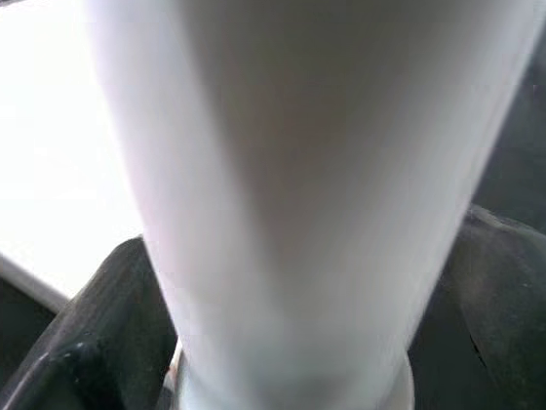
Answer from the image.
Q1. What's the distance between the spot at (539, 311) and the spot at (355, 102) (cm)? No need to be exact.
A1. About 5 cm

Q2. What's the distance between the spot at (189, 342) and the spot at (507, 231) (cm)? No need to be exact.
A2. About 6 cm

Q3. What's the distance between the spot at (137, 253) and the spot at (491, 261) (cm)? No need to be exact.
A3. About 6 cm

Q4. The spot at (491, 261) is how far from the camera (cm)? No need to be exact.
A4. About 7 cm

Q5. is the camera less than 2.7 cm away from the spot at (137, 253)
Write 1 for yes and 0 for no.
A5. 0

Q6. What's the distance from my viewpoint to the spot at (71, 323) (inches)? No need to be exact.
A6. About 2 in

